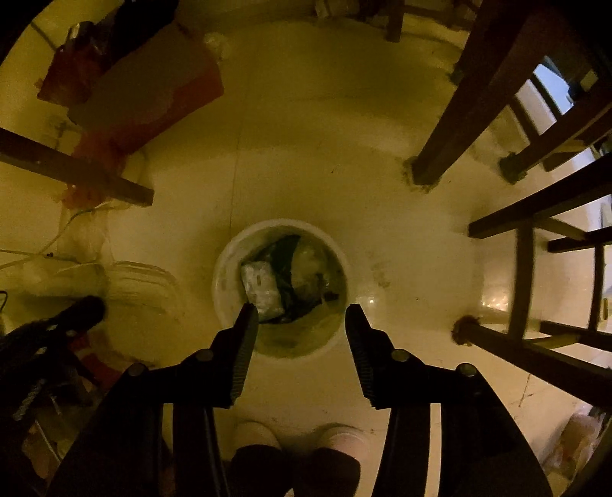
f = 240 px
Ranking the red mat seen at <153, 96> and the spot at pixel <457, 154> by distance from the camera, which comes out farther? red mat seen at <153, 96>
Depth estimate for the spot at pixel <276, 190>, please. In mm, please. 458
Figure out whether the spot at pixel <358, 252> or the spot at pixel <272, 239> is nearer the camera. spot at pixel <272, 239>
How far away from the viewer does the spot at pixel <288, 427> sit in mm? 435
